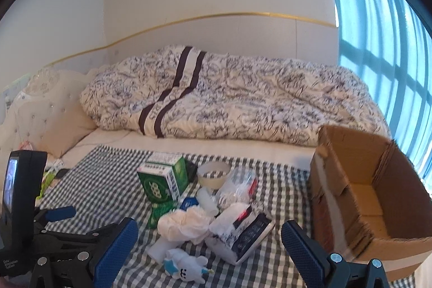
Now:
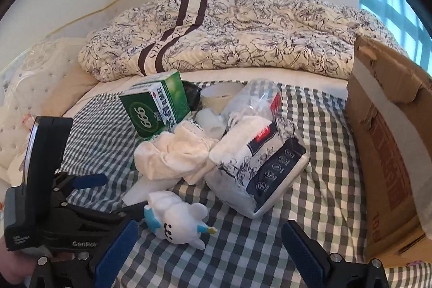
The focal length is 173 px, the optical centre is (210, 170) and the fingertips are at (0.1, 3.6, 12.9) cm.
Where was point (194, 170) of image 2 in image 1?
[199, 236]
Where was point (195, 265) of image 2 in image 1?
out of view
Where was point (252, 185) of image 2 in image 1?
[235, 245]
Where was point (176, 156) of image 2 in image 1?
[188, 228]
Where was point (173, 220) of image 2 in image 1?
[186, 266]
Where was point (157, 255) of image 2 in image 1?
out of view
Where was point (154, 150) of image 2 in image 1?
[172, 222]
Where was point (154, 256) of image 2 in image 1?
out of view
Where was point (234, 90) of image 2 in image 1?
[223, 168]
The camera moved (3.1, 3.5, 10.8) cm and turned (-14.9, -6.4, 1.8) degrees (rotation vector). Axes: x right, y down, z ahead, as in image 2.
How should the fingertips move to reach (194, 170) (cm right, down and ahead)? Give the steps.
In image 1: (199, 236)
Lens distortion: small
With the camera's turn undone = (199, 236) rotated by (14.9, 6.4, -1.8) degrees = (220, 188)
Shift in x = 220 - 194 = 26 px
Pixels from centre = 220 - 210 = 10 px
Depth = (focal length * move right - pixels from centre * move ahead) / shift = (173 * 3.1 - 10 * 10.8) / 26 = (536.3 - 108) / 26 = 428.3 / 26 = 16.5 cm
Right of the camera = (x - centre x) * depth / focal length = (194 - 210) * 16.5 / 173 = -1.5 cm
Down from the camera = (y - centre y) * depth / focal length = (170 - 170) * 16.5 / 173 = 0.0 cm
From the fingertips = (right, down, depth) - fingertips = (-1.5, 0.0, 16.5) - (0.1, 3.6, 12.9) = (-1.6, -3.6, 3.6) cm
Would closing now pinch that exact spot? no
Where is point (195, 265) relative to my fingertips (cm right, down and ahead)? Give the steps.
In image 1: out of view, so can't triangulate
Estimated depth ~ 14.8 cm
Right of the camera ~ -1.5 cm
Down from the camera ~ 9.2 cm
From the fingertips = (right, down, depth) - fingertips = (-1.5, 9.2, 14.8) - (0.1, 3.6, 12.9) = (-1.6, 5.6, 1.9) cm
Would closing now pinch that exact spot? no
